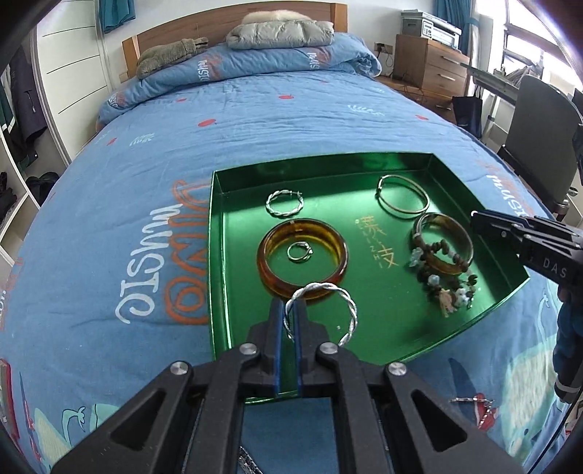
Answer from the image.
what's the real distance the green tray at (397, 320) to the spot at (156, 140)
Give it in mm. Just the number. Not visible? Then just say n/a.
539
